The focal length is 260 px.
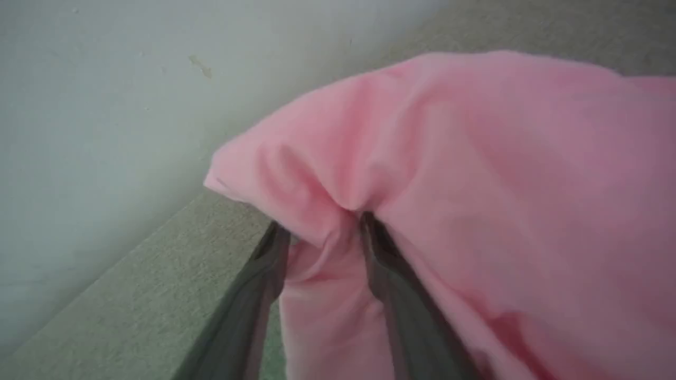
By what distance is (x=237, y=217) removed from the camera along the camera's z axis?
13.7 centimetres

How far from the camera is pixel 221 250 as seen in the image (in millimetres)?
129
